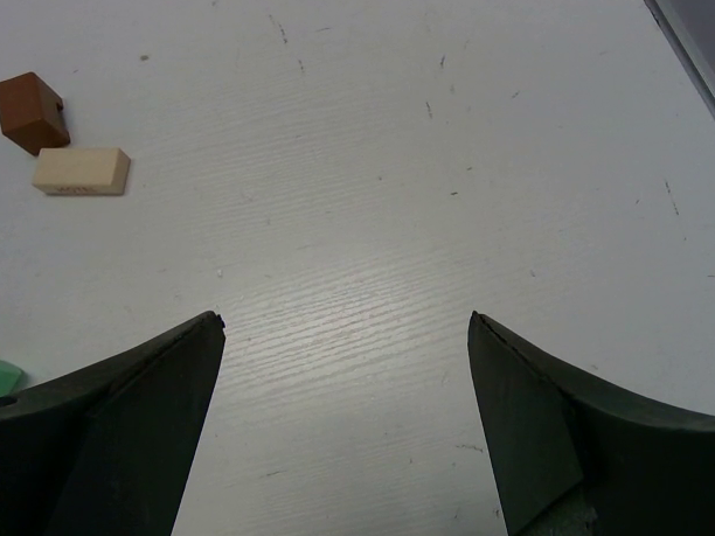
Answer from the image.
- please estimate depth for the surface at (453,289)
I need it in mm. Number only.
= 290
- How far away from the viewer does the surface at (40,154) sit? I need it in mm. Number only.
= 327
- How far off is the surface at (463,108) from whoever took this picture? I need it in mm. Number only.
= 331
